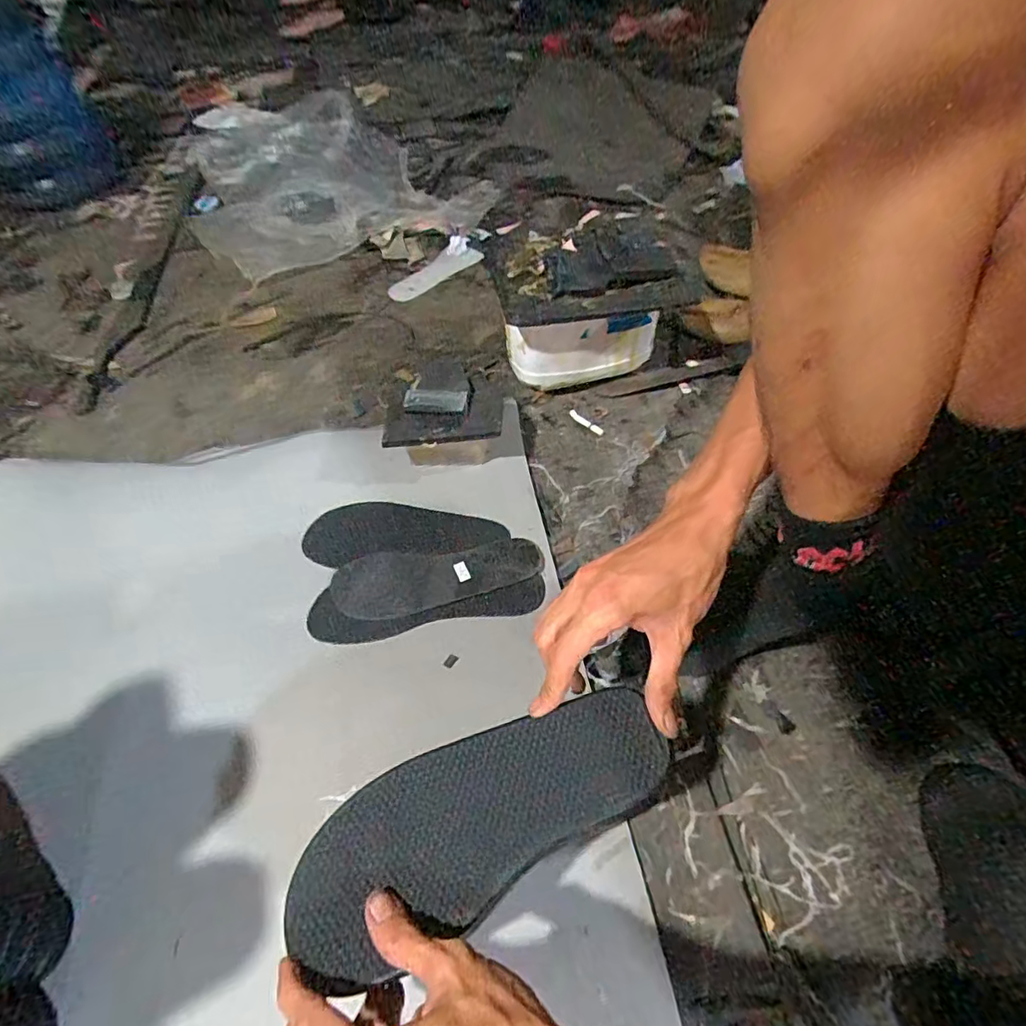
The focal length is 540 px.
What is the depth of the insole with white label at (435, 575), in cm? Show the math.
Opposite edges: (327, 590), (544, 567)
True size ≈ 24.1 cm
Size in the image = √((544 - 327)² + (590 - 567)²) = 218 px
Distance = focal length × true size / size in the image = 540 × 24.1 / 218 = 59.7 cm
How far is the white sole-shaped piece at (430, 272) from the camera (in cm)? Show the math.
Opposite edges: (389, 298), (474, 248)
True size ≈ 17.1 cm
Size in the image = √((474 - 389)² + (298 - 248)²) = 99 px
Distance = focal length × true size / size in the image = 540 × 17.1 / 99 = 93.3 cm
